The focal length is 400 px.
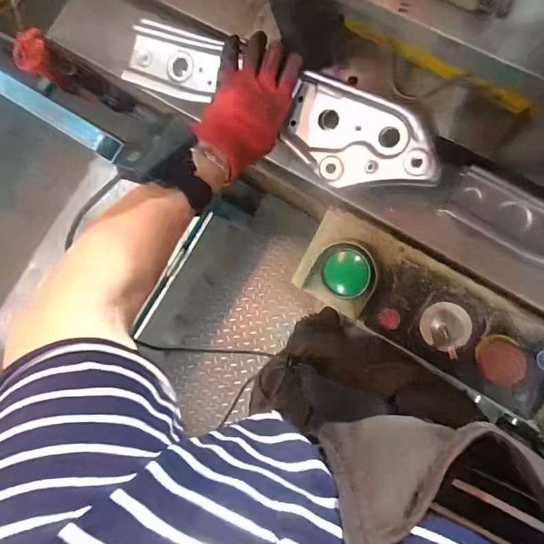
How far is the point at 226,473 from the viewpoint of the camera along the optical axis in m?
0.224

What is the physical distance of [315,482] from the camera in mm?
231

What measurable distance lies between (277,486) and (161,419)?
0.078 m

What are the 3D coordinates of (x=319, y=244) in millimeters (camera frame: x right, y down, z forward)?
(71, -43, 587)

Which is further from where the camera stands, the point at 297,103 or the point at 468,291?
the point at 468,291

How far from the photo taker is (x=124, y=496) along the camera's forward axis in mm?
185

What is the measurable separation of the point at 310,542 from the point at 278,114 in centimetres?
39.5

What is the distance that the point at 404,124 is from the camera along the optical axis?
425mm

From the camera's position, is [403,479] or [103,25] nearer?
[403,479]

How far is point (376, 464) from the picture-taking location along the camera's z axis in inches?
9.50

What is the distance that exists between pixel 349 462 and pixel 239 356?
0.324m

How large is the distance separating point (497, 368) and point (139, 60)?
64.7cm

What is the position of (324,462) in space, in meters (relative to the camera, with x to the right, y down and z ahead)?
(0.032, 0.111, 0.247)

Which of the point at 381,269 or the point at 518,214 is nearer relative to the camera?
the point at 518,214

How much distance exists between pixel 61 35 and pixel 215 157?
0.503 meters

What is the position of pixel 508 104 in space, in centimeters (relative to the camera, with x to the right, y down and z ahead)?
(28.8, -20.4, 44.3)

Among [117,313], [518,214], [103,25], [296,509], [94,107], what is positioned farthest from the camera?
[94,107]

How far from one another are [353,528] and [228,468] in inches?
2.75

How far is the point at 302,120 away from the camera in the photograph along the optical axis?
0.474 meters

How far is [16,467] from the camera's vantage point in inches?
7.99

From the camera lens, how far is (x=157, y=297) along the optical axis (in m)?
1.093

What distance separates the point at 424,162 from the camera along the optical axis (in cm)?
42.0

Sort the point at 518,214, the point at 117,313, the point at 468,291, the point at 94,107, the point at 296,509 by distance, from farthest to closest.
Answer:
the point at 94,107
the point at 468,291
the point at 518,214
the point at 117,313
the point at 296,509
